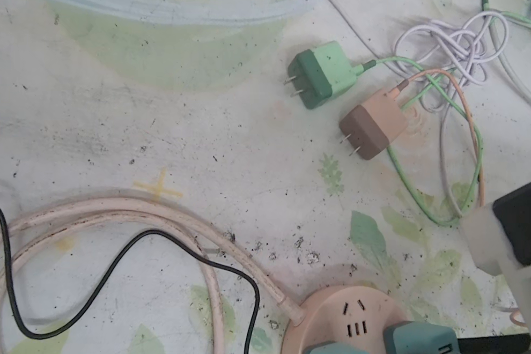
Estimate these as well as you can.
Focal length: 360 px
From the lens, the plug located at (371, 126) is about 30.6 centimetres away.
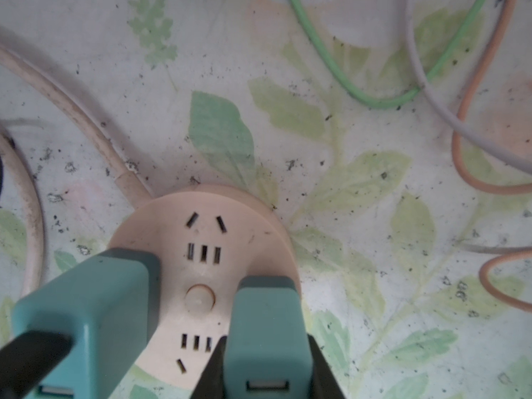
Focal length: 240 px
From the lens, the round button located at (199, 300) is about 11.2 centimetres away.
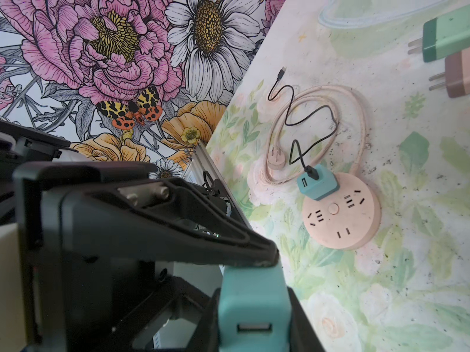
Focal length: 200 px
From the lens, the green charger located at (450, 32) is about 22.9 centimetres away.
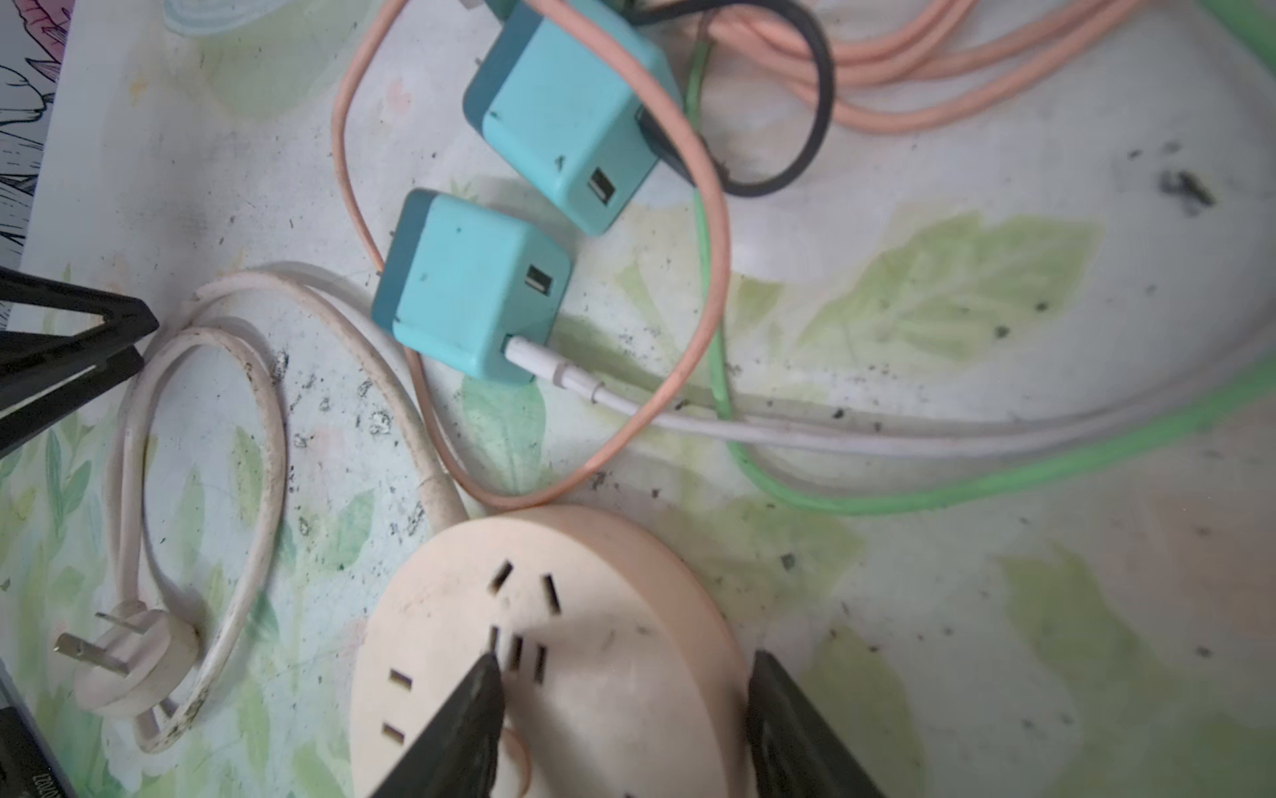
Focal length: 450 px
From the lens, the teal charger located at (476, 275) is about 11.6 centimetres away.
